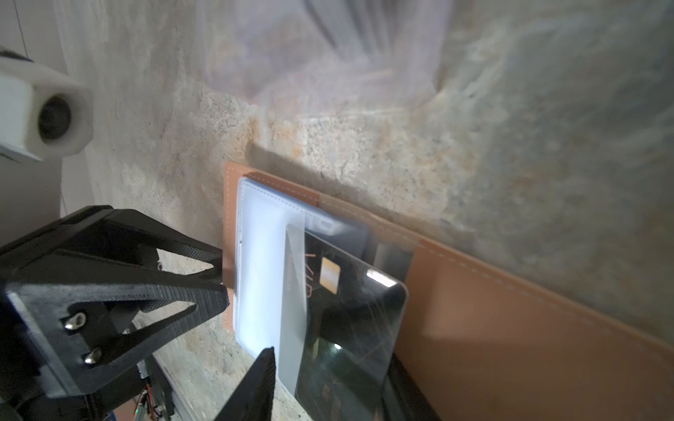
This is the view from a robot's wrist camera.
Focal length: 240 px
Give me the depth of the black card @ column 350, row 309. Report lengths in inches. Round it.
around 3 inches
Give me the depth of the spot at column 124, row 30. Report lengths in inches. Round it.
around 8 inches
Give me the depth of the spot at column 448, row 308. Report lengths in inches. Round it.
around 3 inches
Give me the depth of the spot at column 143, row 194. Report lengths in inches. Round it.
around 11 inches
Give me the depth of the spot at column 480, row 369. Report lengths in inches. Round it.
around 3 inches
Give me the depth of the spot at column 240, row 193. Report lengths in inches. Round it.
around 5 inches
